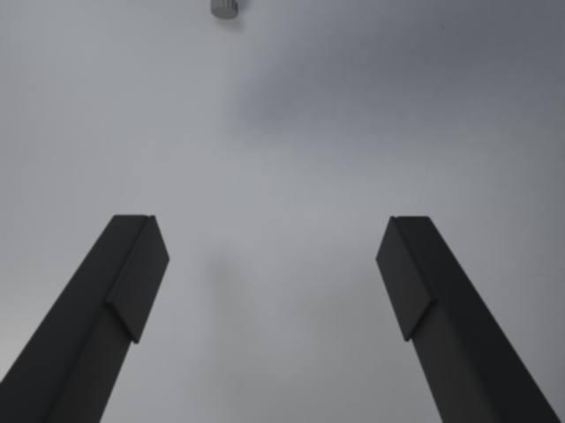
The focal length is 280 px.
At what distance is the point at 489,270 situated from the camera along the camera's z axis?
21.7 cm

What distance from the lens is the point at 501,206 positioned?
0.208 meters

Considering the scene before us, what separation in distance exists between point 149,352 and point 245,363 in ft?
0.181

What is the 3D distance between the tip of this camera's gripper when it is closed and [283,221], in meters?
0.073

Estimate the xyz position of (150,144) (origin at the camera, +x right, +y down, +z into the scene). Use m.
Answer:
(-0.063, -0.032, 0.135)

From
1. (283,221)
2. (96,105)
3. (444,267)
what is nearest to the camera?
(444,267)

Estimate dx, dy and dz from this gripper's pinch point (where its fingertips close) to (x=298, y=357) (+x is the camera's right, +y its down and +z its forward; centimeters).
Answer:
(1.3, 8.5, 9.3)

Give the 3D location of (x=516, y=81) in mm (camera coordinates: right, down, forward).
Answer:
(156, -87, 190)

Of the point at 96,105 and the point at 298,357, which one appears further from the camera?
the point at 298,357

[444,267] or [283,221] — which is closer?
[444,267]

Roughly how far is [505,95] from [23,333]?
1.013 ft

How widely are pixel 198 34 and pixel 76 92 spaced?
60 millimetres

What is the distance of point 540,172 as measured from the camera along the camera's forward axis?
0.212 m

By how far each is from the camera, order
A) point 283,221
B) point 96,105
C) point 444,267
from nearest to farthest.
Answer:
point 444,267 < point 96,105 < point 283,221

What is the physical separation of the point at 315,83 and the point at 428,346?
0.133 metres

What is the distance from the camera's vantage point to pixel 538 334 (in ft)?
0.816

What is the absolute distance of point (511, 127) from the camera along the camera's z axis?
196 millimetres

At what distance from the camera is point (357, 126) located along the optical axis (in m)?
0.164

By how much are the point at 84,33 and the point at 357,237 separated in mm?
170

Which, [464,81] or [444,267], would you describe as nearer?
[444,267]

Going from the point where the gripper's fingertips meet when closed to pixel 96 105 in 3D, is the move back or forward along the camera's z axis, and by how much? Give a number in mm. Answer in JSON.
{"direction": "forward", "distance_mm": 37}

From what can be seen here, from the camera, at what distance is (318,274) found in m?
0.175

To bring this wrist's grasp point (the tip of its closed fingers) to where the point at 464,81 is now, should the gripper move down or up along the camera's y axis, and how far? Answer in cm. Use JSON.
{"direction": "up", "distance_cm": 9.0}

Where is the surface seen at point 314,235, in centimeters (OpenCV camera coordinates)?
(1.9, 1.4, 16.9)

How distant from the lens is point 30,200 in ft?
0.414

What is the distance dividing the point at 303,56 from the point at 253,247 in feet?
0.344

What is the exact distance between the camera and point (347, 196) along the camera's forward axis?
6.71 inches
